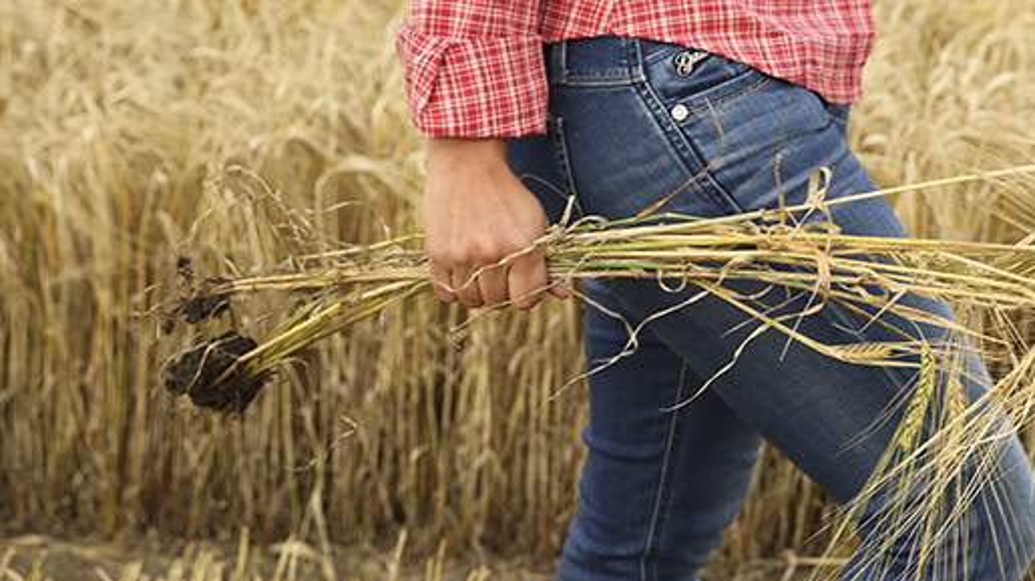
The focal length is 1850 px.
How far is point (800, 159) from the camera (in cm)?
143.5
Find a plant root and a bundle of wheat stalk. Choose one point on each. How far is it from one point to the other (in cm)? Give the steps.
Plant root: pixel (216, 374), depth: about 162.9 cm
Bundle of wheat stalk: pixel (806, 264), depth: about 141.9 cm
Gap in the image plane: about 52.4 cm
Depth gap = 162.9 - 141.9 = 21.0 cm
Distance = sqrt(gap in the image plane^2 + depth gap^2) = sqrt(52.4^2 + 21.0^2) = 56.5 cm
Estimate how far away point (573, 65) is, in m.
1.42
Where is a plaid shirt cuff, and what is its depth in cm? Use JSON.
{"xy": [475, 85], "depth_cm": 135.2}
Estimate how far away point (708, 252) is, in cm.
140.0
